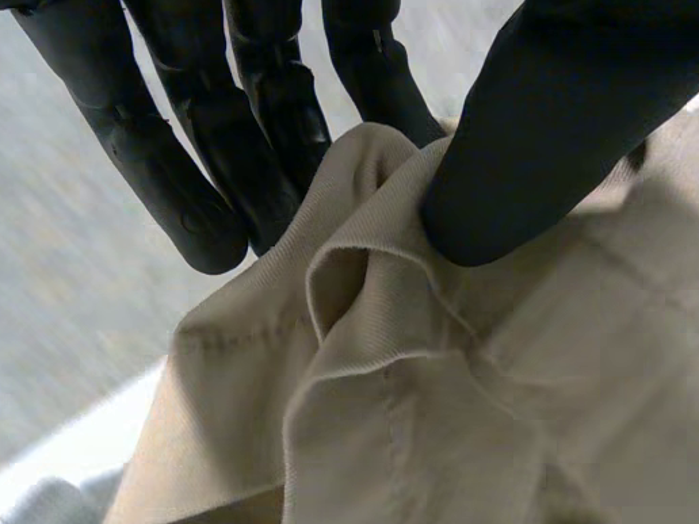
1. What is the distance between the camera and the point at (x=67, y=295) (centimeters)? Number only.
58.7
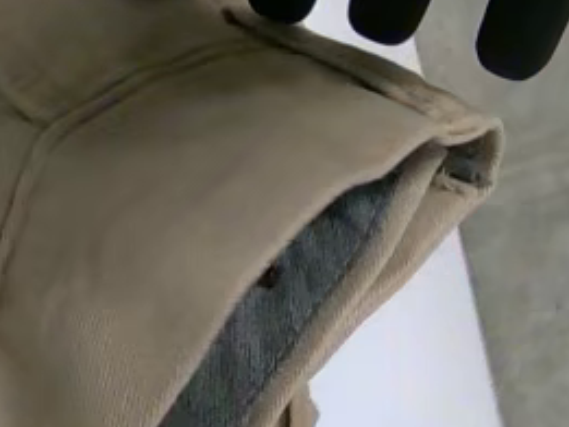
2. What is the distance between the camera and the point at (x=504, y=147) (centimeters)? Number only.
67.6
